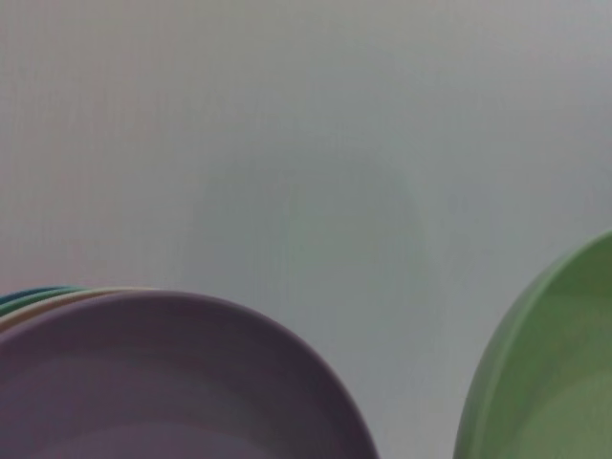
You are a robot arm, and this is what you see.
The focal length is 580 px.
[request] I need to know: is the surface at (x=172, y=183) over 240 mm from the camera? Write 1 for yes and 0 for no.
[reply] 1
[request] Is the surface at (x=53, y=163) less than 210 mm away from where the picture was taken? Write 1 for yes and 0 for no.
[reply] 0
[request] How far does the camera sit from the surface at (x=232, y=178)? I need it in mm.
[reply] 437 mm
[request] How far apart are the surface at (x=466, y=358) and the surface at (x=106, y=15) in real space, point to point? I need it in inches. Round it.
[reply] 15 in
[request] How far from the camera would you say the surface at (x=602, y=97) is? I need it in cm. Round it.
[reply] 54 cm
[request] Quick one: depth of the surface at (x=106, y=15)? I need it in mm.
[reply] 427 mm
